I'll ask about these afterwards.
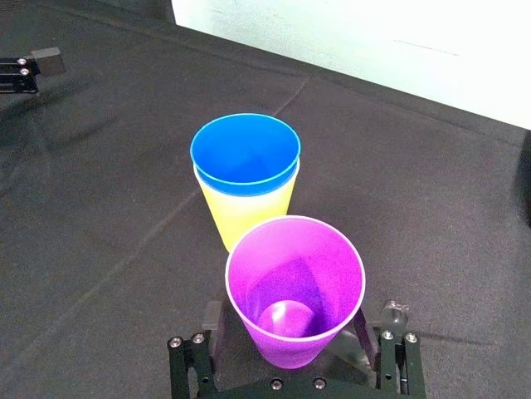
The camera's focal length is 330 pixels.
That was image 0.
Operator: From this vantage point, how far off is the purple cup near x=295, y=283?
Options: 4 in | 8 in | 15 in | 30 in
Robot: 8 in
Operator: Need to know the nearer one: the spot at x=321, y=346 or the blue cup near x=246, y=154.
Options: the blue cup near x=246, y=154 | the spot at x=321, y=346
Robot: the spot at x=321, y=346
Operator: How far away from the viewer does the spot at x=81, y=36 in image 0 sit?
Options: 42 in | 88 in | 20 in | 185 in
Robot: 20 in
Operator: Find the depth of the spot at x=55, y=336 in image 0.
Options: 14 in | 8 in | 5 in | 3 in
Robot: 8 in
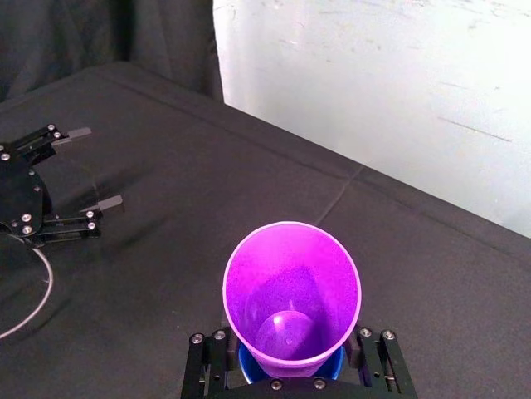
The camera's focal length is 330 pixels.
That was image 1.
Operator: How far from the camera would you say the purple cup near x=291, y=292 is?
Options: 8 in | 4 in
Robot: 8 in
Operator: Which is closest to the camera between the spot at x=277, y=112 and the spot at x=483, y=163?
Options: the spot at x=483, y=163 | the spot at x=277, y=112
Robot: the spot at x=483, y=163
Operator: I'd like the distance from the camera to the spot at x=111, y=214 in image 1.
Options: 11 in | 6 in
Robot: 11 in
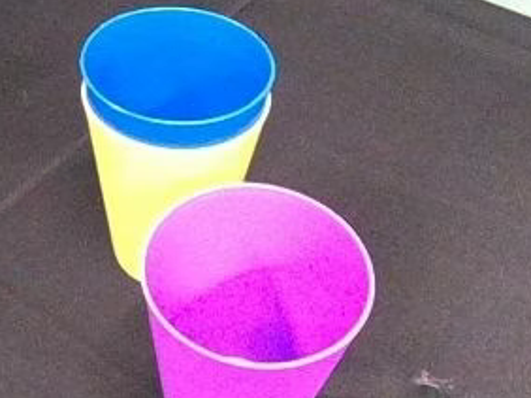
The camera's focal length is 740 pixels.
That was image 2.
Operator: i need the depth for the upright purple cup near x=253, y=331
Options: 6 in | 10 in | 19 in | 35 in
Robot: 10 in
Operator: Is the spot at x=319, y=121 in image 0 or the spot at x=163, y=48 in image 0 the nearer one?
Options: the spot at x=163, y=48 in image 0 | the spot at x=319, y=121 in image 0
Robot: the spot at x=319, y=121 in image 0
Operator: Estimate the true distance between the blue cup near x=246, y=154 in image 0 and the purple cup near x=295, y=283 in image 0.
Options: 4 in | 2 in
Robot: 4 in
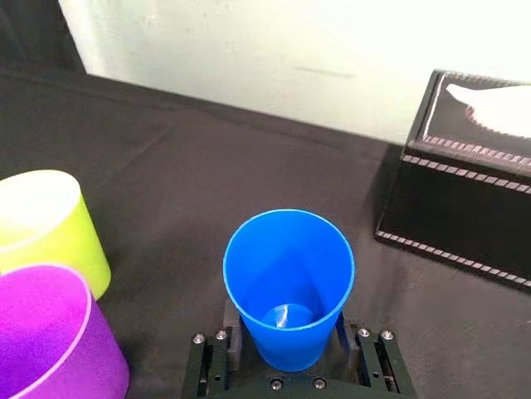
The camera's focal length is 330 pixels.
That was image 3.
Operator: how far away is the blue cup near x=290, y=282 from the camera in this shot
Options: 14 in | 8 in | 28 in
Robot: 8 in
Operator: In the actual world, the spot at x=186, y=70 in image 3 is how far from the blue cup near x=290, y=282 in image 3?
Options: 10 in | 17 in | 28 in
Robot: 28 in
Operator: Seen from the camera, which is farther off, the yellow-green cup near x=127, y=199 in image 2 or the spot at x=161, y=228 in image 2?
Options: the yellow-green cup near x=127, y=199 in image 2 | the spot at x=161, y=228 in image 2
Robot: the yellow-green cup near x=127, y=199 in image 2
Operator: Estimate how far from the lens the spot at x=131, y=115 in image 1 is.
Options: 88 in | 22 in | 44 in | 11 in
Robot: 22 in
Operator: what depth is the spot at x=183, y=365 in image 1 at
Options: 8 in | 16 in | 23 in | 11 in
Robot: 11 in
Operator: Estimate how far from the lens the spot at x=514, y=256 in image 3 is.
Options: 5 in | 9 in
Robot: 9 in
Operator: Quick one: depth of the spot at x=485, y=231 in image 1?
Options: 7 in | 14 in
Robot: 14 in
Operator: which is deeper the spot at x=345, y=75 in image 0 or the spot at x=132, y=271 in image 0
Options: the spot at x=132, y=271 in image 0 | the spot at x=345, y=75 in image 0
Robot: the spot at x=345, y=75 in image 0
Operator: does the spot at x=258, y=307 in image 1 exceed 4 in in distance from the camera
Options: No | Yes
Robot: Yes
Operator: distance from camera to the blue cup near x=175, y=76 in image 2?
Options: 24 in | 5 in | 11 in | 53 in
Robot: 11 in
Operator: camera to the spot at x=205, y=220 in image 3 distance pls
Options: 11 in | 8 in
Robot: 11 in
